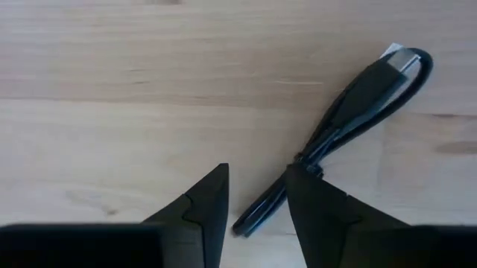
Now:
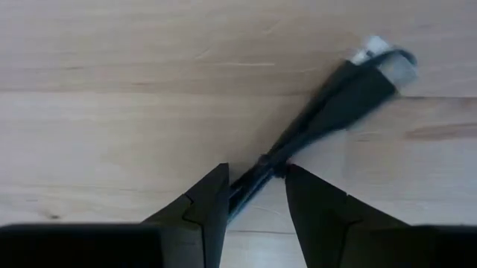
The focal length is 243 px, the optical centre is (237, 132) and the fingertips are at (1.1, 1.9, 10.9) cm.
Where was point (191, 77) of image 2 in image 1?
[243, 92]
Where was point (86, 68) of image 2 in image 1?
[152, 82]
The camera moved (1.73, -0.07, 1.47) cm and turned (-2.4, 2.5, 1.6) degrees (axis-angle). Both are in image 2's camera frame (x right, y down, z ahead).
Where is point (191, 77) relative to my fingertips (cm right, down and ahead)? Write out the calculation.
Same point in image 1: (243, 92)
Lens distortion: small
Corrected for the turn = (243, 92) rotated by (2.4, -2.5, -1.6) degrees = (231, 81)
Disparity in x = 231 - 191 = 40 px
Pixels from centre = 231 - 237 = -6 px
Depth = (focal length × move right - pixels from centre × move ahead) / disparity = (243 × 1.73 - (-6) × 1.47) / 40 = (420.39 - (-8.82)) / 40 = 429.21 / 40 = 10.7 cm
Right of the camera = (x - centre x) × depth / focal length = (191 - 237) × 10.7 / 243 = -2.0 cm
Down from the camera = (y - centre y) × depth / focal length = (77 - 132) × 10.7 / 243 = -2.4 cm
Offset = (right, down, depth) - fingertips = (-2.0, -2.4, 10.7) - (1.1, 1.9, 10.9) = (-3.1, -4.3, -0.2) cm
Is that point where the fingertips would close? no
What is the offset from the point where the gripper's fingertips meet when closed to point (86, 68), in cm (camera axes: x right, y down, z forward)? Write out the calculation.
Same point in image 1: (152, 82)
Lens distortion: small
Corrected for the turn = (152, 82) rotated by (2.4, -2.5, -1.6) degrees = (137, 73)
Disparity in x = 137 - 86 = 51 px
Pixels from centre = 137 - 237 = -100 px
Depth = (focal length × move right - pixels from centre × move ahead) / disparity = (243 × 1.73 - (-100) × 1.47) / 51 = (420.39 - (-147)) / 51 = 567.39 / 51 = 11.1 cm
Right of the camera = (x - centre x) × depth / focal length = (86 - 237) × 11.1 / 243 = -6.9 cm
Down from the camera = (y - centre y) × depth / focal length = (68 - 132) × 11.1 / 243 = -2.9 cm
Offset = (right, down, depth) - fingertips = (-6.9, -2.9, 11.1) - (1.1, 1.9, 10.9) = (-8.0, -4.8, 0.2) cm
Is that point where the fingertips would close? no
